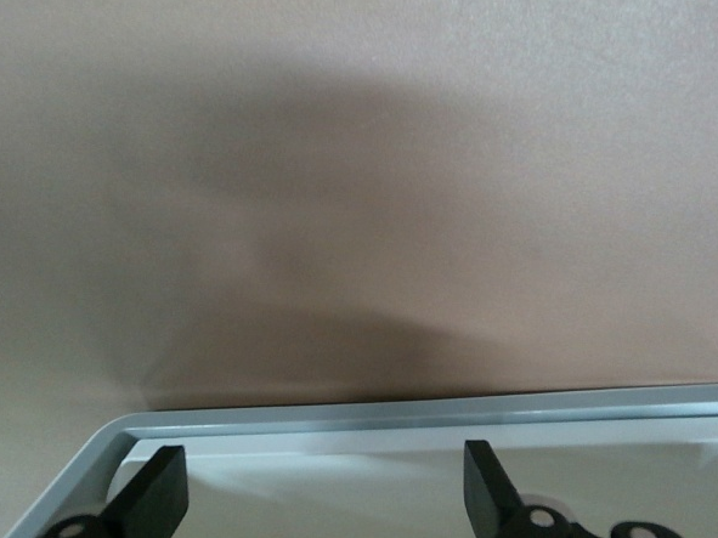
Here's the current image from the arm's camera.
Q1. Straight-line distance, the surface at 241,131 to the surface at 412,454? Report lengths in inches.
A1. Approximately 5 inches.

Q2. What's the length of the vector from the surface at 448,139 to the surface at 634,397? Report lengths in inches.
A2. Roughly 5 inches in a straight line.

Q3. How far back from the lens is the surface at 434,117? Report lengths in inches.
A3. Roughly 6 inches.

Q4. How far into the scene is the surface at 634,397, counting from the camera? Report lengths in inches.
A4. It's roughly 7 inches from the lens.

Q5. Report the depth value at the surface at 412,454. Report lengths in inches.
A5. That's 7 inches.

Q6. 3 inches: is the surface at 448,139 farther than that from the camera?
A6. yes

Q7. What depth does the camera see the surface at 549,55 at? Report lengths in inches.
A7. The camera is 6 inches from the surface at 549,55.

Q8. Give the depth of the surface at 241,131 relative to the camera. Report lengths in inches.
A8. Its depth is about 6 inches.

